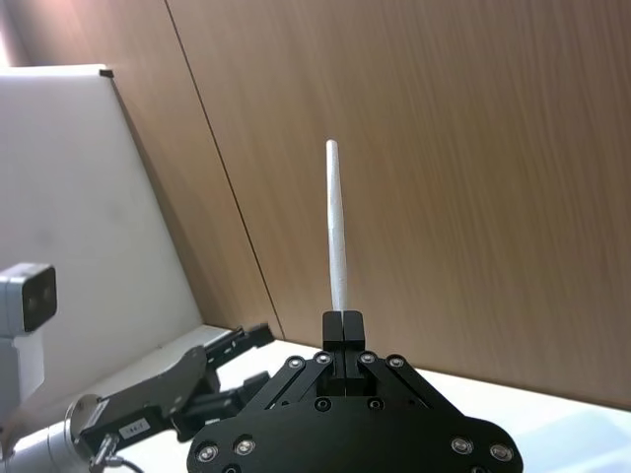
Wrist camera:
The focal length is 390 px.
- Nearer to camera: the point at 194,224, or the point at 182,276?
(1) the point at 182,276
(2) the point at 194,224
- (2) the point at 194,224
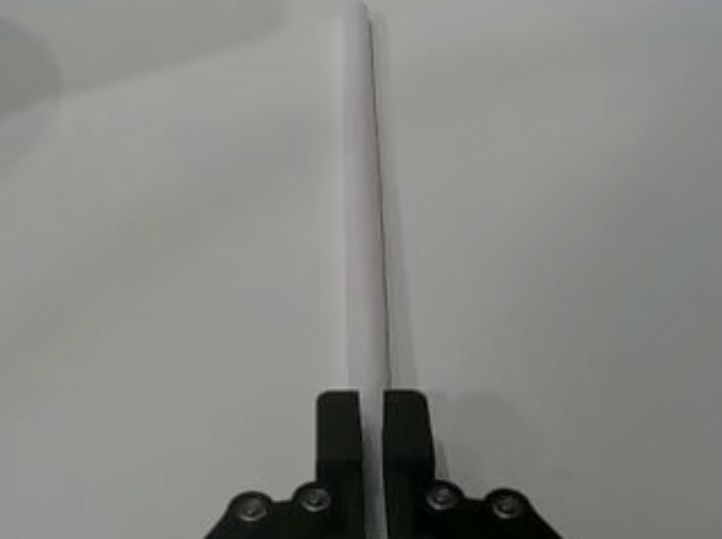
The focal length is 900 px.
- Nearer to camera: the point at 342,519, or the point at 479,242?
(1) the point at 479,242
(2) the point at 342,519
- (2) the point at 342,519
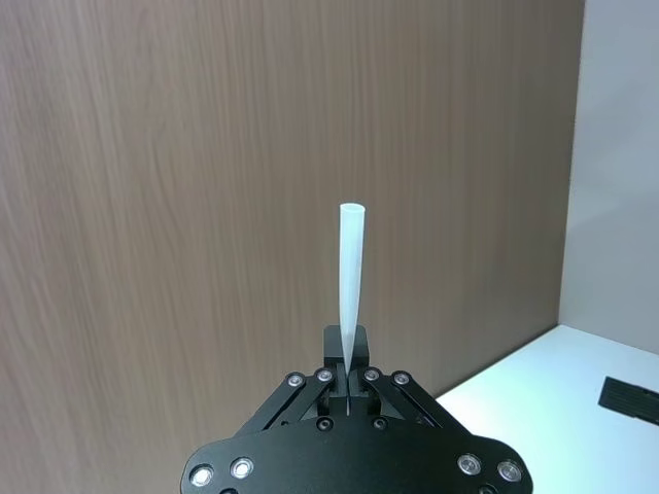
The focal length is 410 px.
- Nearer to camera: the straw @ 351,283, or the point at 652,377?
(1) the point at 652,377
(2) the straw @ 351,283
- (2) the straw @ 351,283
